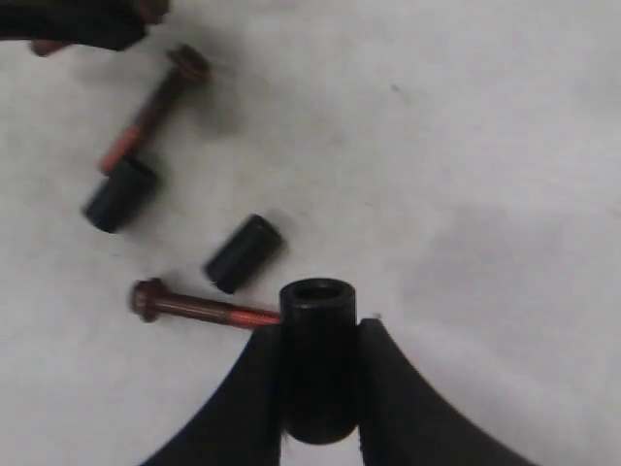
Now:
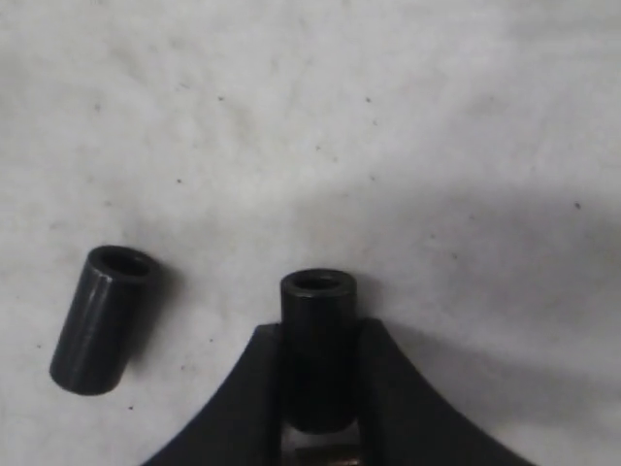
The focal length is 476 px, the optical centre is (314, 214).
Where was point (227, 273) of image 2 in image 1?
[178, 180]
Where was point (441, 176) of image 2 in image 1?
[297, 158]
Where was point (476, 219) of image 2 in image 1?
[307, 184]
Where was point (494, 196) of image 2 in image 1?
[318, 175]
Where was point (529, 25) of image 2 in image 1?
[353, 98]
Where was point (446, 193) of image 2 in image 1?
[297, 167]
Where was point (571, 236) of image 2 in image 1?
[348, 205]
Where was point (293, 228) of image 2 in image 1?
[219, 165]
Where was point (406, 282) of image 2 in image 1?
[265, 208]
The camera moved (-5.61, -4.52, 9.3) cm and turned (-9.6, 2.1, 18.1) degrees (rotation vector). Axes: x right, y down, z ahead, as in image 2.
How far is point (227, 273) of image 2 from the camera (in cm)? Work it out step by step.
Same point in image 1: (178, 180)
Lens distortion: small
With the camera's turn undone = (178, 180) rotated by (9.6, -2.1, -18.1) degrees = (140, 147)
Parallax in y = 147 − 273 = -126 px
Pixels from centre = 147 − 214 = -67 px
Depth = (focal length × move down − pixels from centre × move ahead) ÷ parallax = (476 × (-4.52) − (-67) × 9.3) ÷ (-126) = (-2151.52 − (-623.1)) ÷ (-126) = -1528.42 ÷ (-126) = 12.1 cm
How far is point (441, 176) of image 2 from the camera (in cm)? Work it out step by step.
Same point in image 1: (297, 158)
Lens distortion: small
With the camera's turn undone = (297, 158) rotated by (9.6, -2.1, -18.1) degrees = (249, 87)
Parallax in x = 249 − 441 = -192 px
Pixels from centre = 249 − 314 = -65 px
Depth = (focal length × move right − pixels from centre × move ahead) ÷ parallax = (476 × (-5.61) − (-65) × 9.3) ÷ (-192) = (-2670.36 − (-604.5)) ÷ (-192) = -2065.86 ÷ (-192) = 10.8 cm
